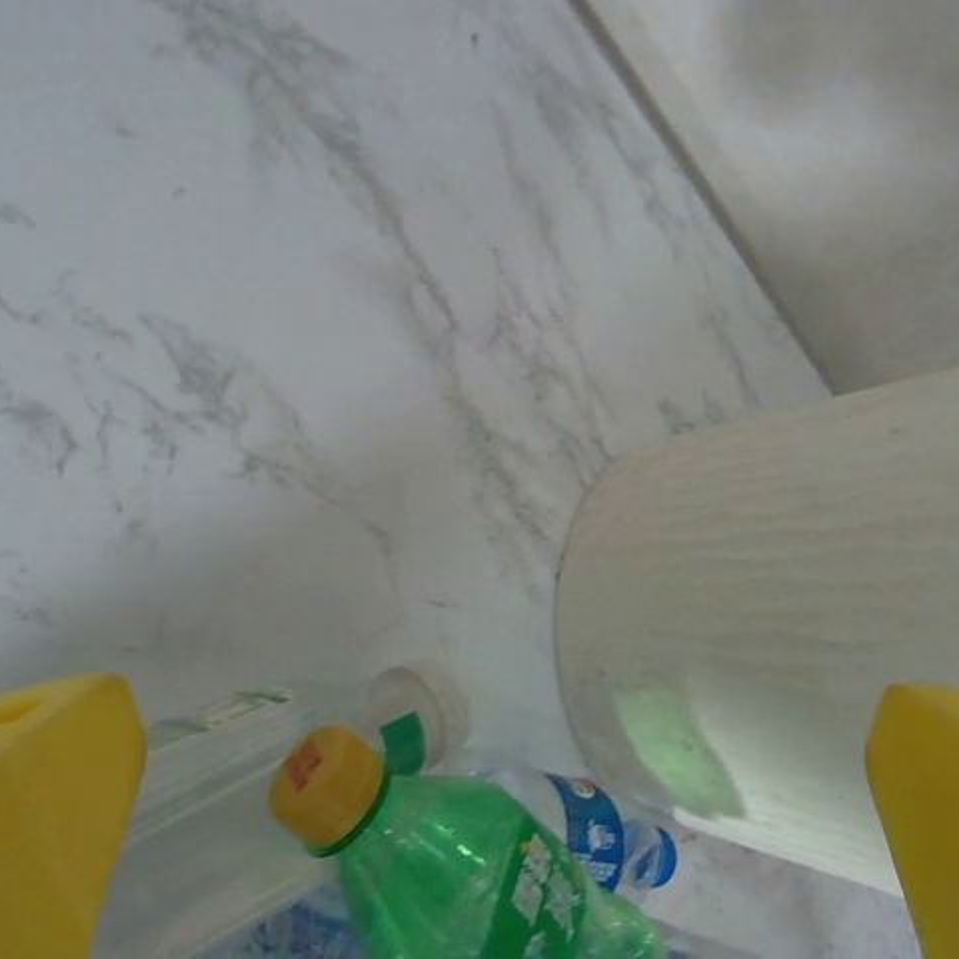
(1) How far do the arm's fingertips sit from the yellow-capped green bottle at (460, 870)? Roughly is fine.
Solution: 0.15 metres
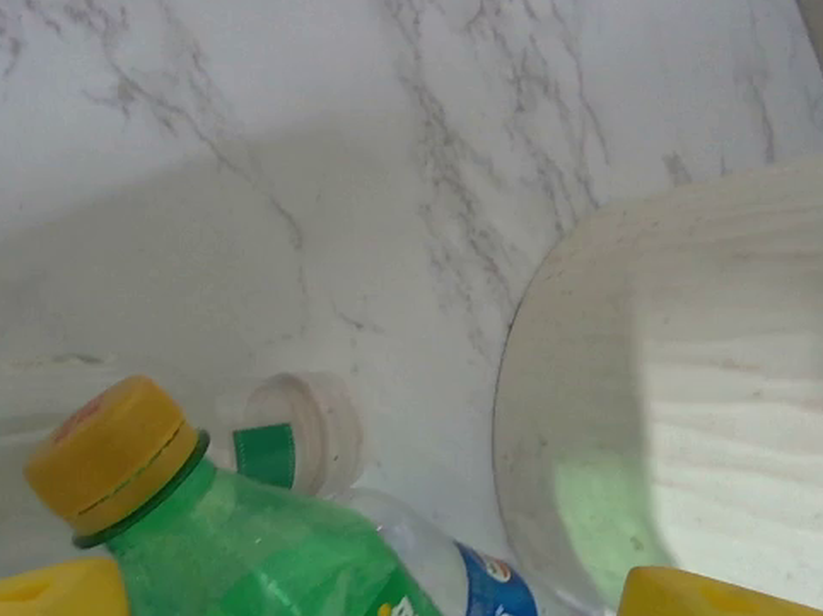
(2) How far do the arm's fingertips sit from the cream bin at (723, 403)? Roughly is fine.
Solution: 0.15 metres
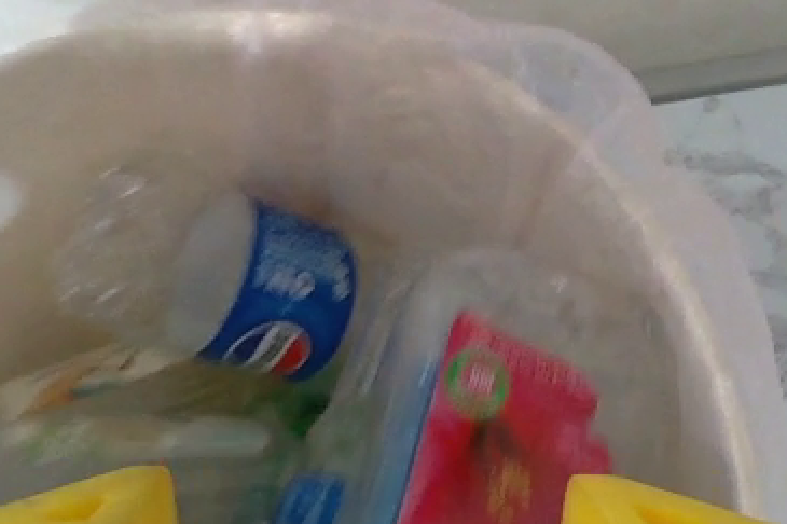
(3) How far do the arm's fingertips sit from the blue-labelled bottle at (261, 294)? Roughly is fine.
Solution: 0.17 metres
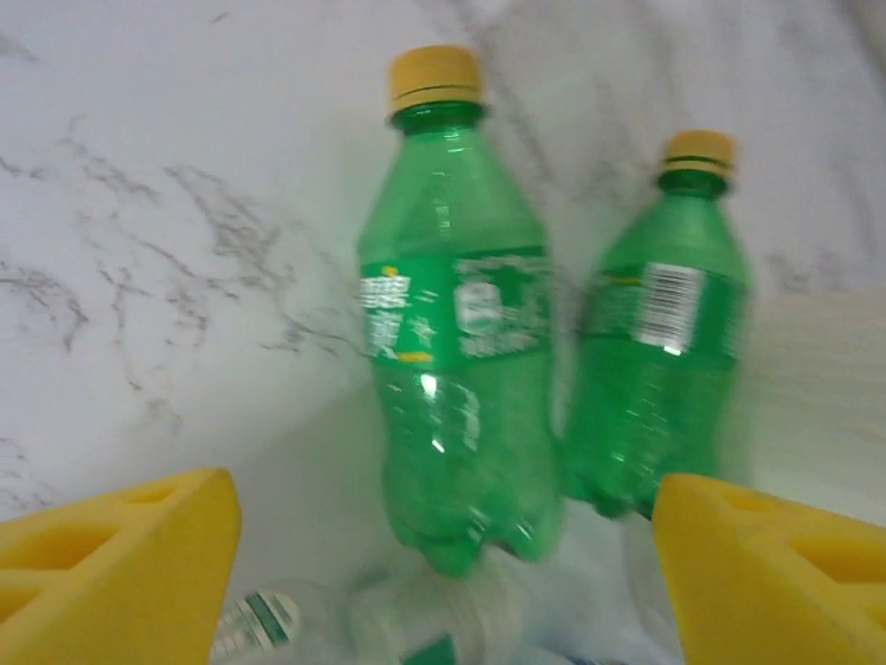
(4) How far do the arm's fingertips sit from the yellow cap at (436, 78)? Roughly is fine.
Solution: 0.12 metres
